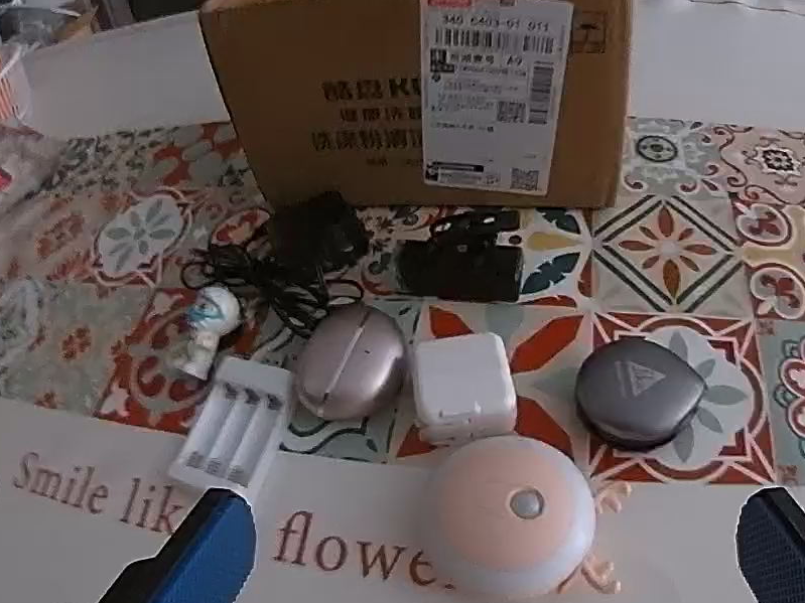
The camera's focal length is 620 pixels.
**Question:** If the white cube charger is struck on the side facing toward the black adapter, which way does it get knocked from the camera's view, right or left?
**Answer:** Right.

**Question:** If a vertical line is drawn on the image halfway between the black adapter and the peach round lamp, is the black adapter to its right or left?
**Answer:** Left.

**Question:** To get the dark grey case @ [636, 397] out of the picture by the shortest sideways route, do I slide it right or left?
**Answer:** Right.

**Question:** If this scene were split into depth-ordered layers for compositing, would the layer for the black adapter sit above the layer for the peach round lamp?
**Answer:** No.

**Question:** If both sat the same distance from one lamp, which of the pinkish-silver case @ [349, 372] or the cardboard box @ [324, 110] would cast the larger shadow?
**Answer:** The cardboard box.

